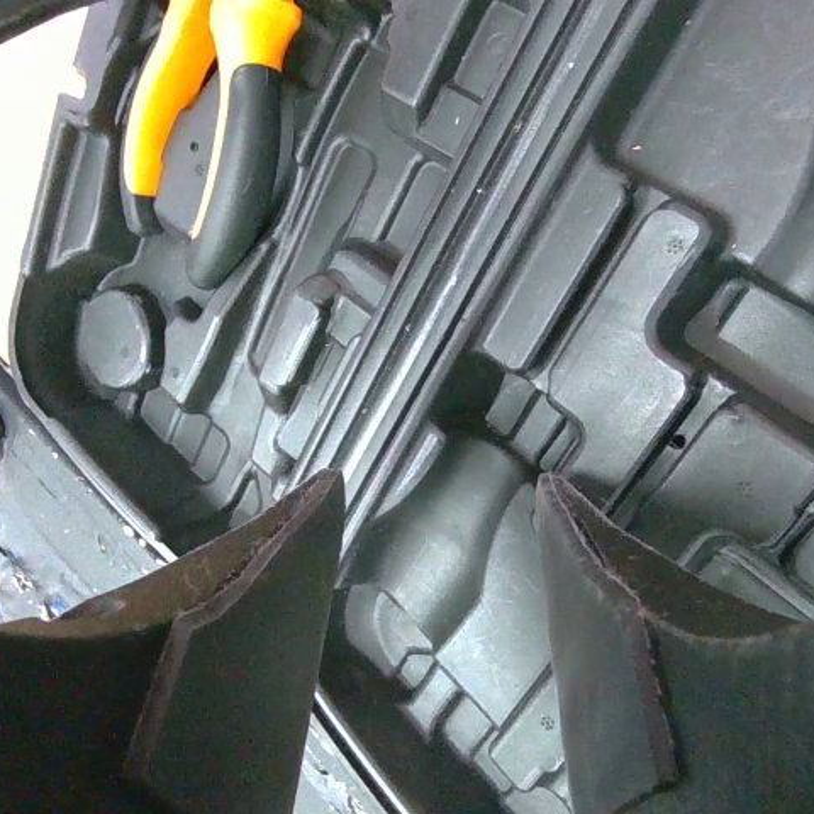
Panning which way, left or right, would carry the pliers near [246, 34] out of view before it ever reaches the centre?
Right.
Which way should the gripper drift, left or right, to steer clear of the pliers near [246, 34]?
Right.
